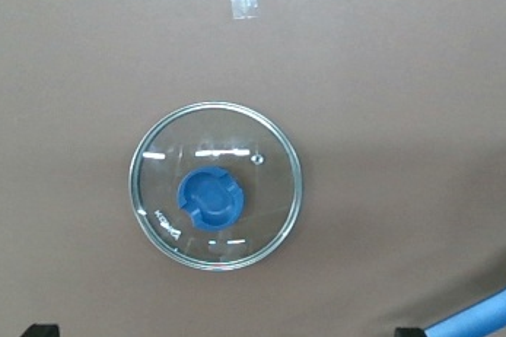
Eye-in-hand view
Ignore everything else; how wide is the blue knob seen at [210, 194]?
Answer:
0.052 metres.
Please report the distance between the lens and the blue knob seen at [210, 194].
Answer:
0.515 metres.
